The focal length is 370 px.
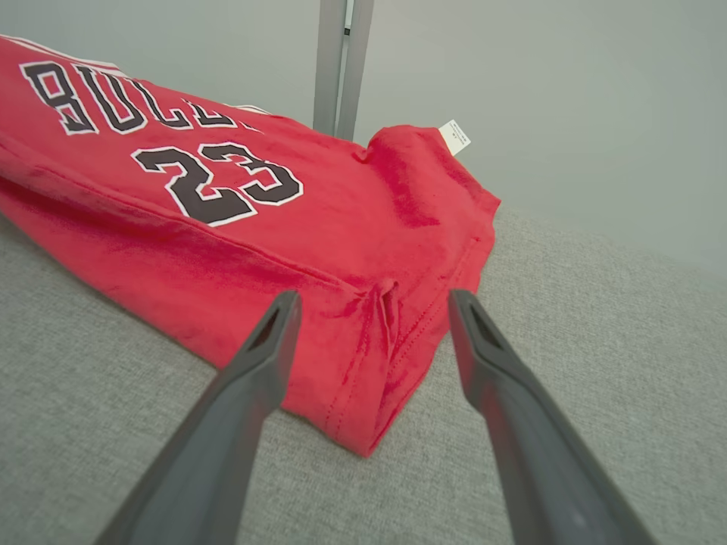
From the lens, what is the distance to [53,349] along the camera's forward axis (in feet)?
0.490

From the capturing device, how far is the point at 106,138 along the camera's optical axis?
225mm

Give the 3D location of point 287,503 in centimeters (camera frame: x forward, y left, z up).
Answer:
(12.7, 2.6, -7.9)

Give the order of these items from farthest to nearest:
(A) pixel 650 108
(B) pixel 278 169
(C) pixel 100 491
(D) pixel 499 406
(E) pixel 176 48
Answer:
1. (E) pixel 176 48
2. (A) pixel 650 108
3. (B) pixel 278 169
4. (C) pixel 100 491
5. (D) pixel 499 406

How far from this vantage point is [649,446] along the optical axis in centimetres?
16.8

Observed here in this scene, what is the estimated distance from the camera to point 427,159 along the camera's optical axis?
0.296m

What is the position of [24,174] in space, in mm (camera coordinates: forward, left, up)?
(167, 158, 46)

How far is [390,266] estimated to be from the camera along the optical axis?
0.718ft

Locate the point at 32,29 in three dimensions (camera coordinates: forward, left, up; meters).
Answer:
(0.700, 0.662, 0.488)

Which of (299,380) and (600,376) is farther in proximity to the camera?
(600,376)

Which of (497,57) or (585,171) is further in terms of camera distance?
(585,171)

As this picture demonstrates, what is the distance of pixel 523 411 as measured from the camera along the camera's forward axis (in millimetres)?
70

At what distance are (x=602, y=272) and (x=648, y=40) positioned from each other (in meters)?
0.392

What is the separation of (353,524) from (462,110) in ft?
1.907

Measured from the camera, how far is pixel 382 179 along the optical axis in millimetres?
301

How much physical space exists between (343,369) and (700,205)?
662 millimetres

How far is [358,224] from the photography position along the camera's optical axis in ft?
0.816

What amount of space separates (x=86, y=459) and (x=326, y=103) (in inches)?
24.41

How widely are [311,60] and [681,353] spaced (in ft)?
1.994

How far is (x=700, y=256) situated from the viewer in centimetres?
59.5

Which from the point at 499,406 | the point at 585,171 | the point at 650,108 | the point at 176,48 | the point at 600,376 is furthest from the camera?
the point at 176,48

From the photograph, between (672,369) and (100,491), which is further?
(672,369)

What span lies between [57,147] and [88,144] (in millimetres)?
19
